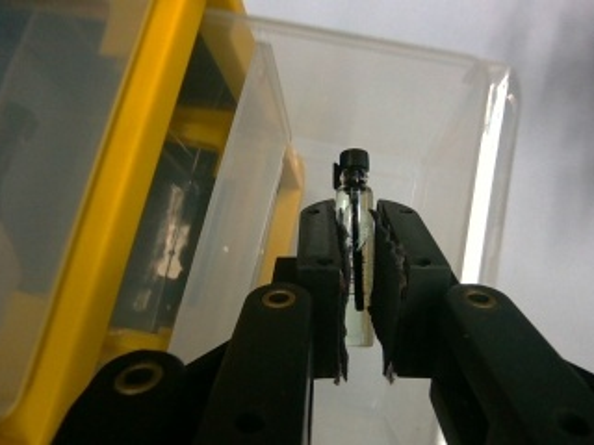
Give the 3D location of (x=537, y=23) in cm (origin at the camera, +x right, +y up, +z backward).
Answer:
(20.0, 16.6, -32.2)

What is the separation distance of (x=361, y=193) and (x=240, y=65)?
0.076m

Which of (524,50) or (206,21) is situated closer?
(206,21)

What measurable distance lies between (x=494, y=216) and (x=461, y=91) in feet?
0.142

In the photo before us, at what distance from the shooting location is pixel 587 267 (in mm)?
277

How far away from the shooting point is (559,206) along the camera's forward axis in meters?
0.288

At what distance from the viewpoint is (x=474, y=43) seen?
32.6 centimetres

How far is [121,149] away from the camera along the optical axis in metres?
0.099

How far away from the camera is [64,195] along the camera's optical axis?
0.092 metres

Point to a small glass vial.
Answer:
[353, 199]

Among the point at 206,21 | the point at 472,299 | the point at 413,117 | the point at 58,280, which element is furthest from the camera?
the point at 413,117

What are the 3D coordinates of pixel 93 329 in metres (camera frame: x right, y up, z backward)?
(-0.047, -0.025, -0.096)

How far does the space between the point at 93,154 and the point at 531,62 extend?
343 millimetres

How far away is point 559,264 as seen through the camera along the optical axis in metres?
0.280

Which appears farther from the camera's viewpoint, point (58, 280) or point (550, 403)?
point (58, 280)

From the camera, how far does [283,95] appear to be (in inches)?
6.03

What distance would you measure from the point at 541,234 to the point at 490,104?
0.219 meters

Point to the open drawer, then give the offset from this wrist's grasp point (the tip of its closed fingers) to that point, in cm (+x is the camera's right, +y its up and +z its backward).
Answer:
[407, 91], offset (2.2, 5.1, -2.1)

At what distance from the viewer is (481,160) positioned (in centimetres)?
10.7
